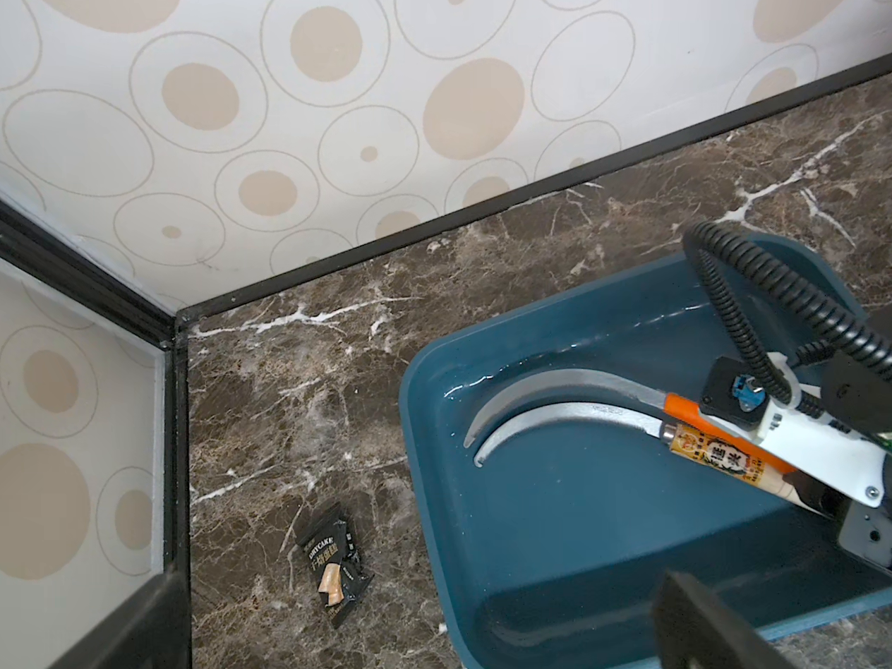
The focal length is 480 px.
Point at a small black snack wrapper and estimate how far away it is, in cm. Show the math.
Position in the image: (326, 544)
Endpoints: (312, 575), (360, 555)
Apparent span = √((360 - 312)² + (575 - 555)²) = 52 px
Physical span ≈ 4.3 cm
Distance = focal length × physical span / apparent span = 480 × 4.3 / 52 = 39.7 cm
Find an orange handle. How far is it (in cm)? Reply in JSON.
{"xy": [679, 408], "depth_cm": 37.1}
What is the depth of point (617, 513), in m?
0.387
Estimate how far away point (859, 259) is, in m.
0.430
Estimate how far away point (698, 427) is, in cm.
37.1
